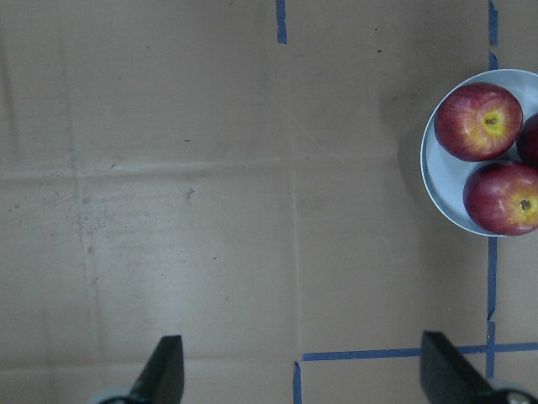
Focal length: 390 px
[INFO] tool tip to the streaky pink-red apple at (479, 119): 31.4cm
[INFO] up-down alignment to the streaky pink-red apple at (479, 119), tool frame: up by 11.5cm
